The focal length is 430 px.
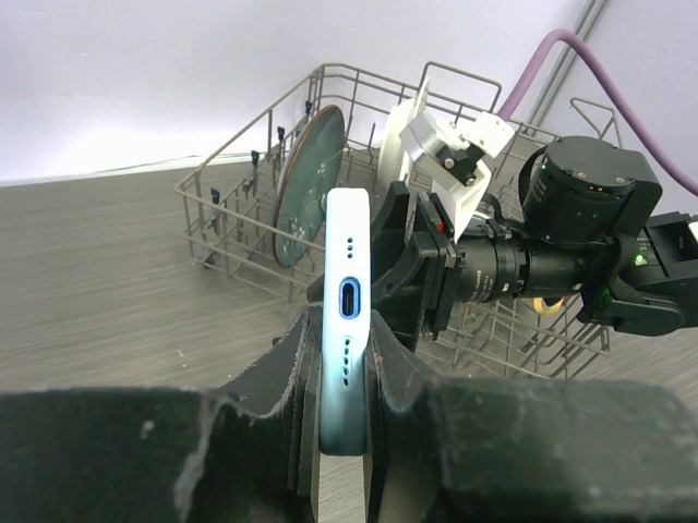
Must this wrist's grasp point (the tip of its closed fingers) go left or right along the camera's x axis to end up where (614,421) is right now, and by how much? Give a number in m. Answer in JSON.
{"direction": "right", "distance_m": 0.024}

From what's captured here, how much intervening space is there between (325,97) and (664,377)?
28.23 inches

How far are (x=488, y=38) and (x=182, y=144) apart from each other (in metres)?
0.627

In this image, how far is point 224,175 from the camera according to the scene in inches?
29.42

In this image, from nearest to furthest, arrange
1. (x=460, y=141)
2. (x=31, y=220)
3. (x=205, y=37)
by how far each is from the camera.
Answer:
(x=460, y=141) → (x=31, y=220) → (x=205, y=37)

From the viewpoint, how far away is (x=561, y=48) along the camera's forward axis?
0.932 meters

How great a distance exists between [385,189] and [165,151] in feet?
1.360

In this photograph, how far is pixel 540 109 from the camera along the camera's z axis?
3.381ft

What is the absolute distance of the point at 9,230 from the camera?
1.948 feet

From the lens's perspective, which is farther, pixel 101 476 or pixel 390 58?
pixel 390 58

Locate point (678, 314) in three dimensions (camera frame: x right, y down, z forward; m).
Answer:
(0.222, 0.034, 0.286)

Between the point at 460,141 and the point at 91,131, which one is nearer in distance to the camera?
the point at 460,141

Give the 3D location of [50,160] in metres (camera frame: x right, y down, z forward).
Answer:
(-0.490, -0.169, 0.693)

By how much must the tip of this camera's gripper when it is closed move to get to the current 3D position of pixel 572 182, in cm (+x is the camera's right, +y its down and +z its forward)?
(13.6, -6.7, 10.5)

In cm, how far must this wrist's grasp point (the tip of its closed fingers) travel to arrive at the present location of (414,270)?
12.5

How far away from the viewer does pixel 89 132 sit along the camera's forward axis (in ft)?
2.249

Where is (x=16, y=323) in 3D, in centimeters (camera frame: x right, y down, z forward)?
(-39.9, 7.1, 50.7)

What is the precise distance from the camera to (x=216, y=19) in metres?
0.639

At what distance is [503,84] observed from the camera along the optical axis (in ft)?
3.118

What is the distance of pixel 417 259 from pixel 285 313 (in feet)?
1.149

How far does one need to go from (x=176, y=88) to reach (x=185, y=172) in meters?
0.135

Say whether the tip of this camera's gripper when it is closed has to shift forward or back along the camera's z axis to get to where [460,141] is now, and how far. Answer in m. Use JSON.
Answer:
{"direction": "forward", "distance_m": 0.094}

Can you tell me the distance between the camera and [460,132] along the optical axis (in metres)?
0.249

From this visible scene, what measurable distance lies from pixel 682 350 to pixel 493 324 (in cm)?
33.3

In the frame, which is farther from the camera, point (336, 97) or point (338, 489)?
point (336, 97)

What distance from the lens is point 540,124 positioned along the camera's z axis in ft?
3.458

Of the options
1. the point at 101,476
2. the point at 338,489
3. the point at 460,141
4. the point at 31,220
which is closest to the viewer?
the point at 101,476
